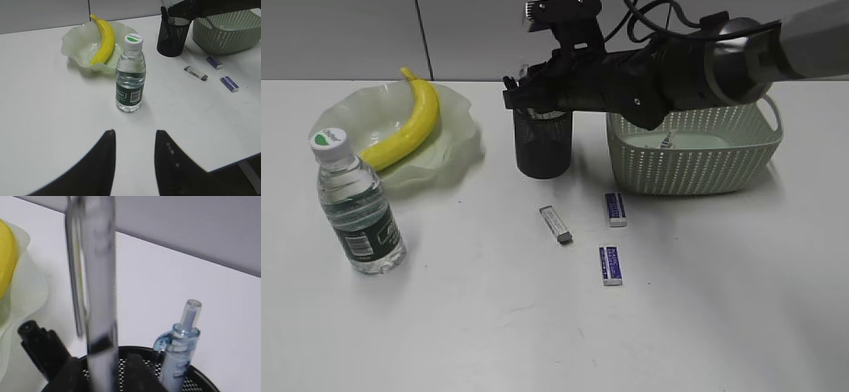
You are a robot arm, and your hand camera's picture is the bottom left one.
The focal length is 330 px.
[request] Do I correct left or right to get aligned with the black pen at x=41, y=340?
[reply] left
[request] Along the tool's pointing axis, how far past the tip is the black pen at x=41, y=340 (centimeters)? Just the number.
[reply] 1.2
